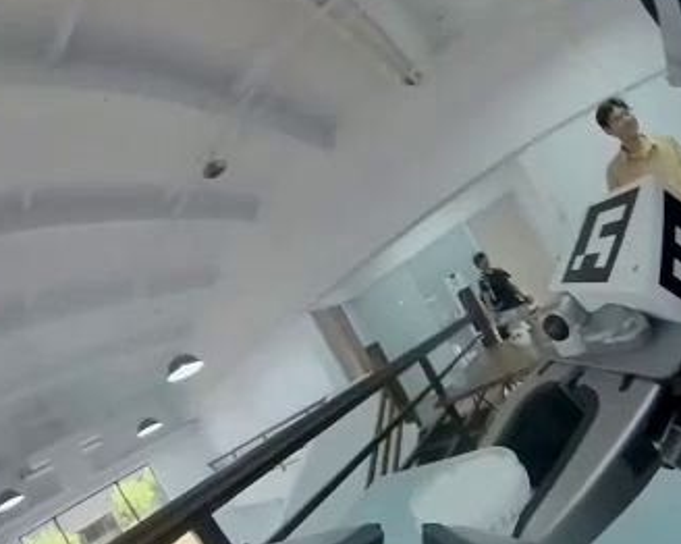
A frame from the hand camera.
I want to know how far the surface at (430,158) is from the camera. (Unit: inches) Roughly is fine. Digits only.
136

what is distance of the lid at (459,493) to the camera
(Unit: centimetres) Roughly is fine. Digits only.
11

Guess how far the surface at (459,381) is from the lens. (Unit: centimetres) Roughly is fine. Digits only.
150

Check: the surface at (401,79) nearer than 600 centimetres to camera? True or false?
true

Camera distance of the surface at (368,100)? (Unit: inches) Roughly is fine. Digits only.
139

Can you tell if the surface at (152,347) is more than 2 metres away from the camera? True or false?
true

